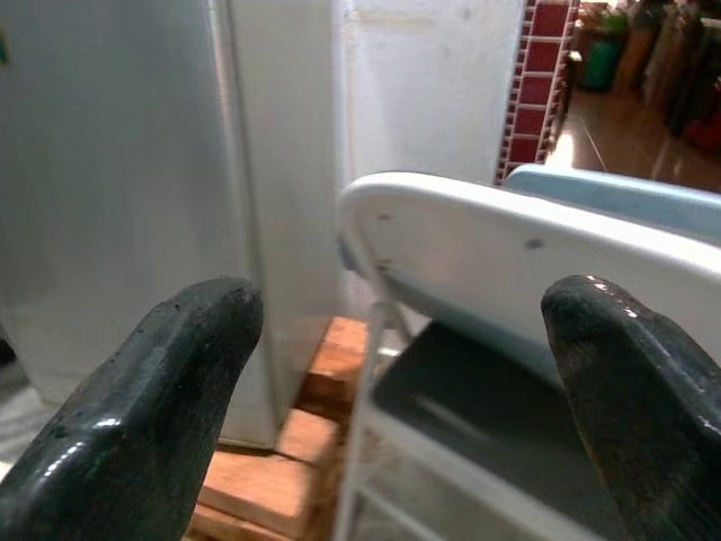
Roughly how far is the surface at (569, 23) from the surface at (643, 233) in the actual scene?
22.2 in
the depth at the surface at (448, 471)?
19.5 in
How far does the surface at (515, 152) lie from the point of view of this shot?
31.3 in
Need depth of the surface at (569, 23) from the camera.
26.1 in
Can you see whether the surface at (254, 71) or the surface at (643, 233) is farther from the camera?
the surface at (254, 71)
